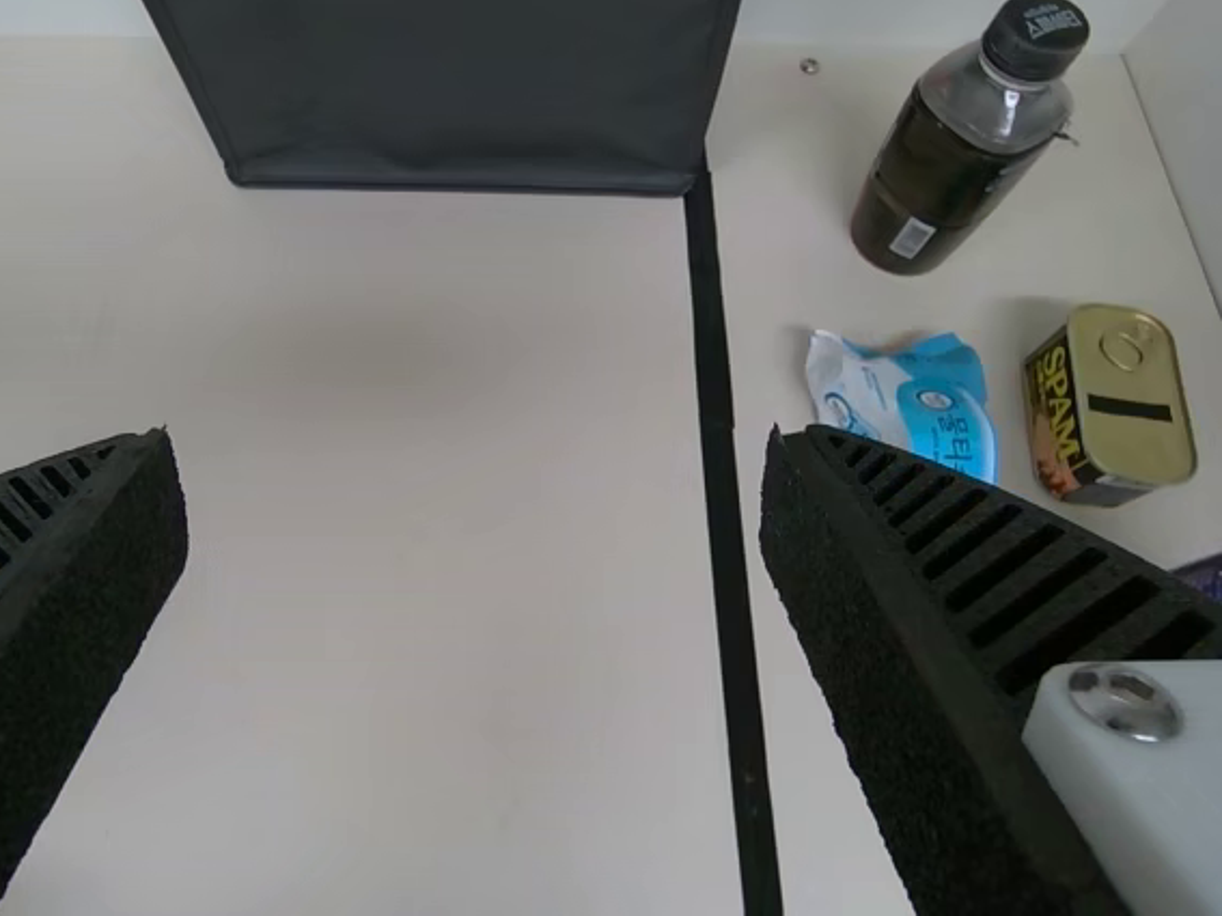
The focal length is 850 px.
**Question:** Look at the bottle: is the black strip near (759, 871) to its left or its right in the photo?
**Answer:** Left

**Question:** What vertical direction in the picture is the blue-white packet from the bottle, up or down?
**Answer:** Down

**Question:** vertically in the picture, does the black strip go down or up to reach the blue-white packet?
**Answer:** Up

**Question:** With fingers that open to 5.4 cm, is the bottle too wide for the gripper to close around it?
**Answer:** Yes

